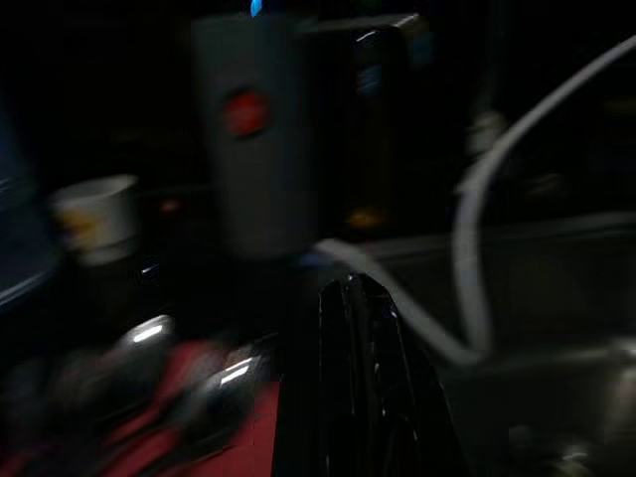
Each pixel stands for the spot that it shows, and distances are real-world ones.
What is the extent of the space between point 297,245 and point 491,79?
0.999ft

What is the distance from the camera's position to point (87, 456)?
0.736 ft

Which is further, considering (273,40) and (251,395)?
(273,40)

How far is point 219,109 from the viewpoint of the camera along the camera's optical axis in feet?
1.26

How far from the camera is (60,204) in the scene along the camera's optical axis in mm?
438

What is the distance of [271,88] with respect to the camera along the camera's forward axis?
375 mm

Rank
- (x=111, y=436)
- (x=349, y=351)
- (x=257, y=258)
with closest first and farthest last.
(x=349, y=351) < (x=111, y=436) < (x=257, y=258)

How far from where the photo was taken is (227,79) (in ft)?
1.22

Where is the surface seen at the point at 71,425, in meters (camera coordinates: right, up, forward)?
(-0.149, -0.113, 0.240)

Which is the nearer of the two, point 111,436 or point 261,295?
point 111,436

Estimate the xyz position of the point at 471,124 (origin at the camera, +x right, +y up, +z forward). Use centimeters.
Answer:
(18.9, 14.0, 50.8)

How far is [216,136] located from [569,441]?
53.0 centimetres

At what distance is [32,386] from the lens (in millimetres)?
261

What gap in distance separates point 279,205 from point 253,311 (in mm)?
118

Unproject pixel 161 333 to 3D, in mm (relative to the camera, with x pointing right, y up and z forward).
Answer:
(-115, -70, 292)

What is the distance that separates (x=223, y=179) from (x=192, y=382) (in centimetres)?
22.7

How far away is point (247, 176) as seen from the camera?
412 mm

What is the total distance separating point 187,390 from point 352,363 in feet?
0.72

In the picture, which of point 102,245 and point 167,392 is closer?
point 167,392

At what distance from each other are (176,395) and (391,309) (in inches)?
8.61

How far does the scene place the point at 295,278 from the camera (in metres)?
0.43

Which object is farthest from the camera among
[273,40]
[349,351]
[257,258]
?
[257,258]

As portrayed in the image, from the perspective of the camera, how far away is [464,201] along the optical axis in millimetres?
392
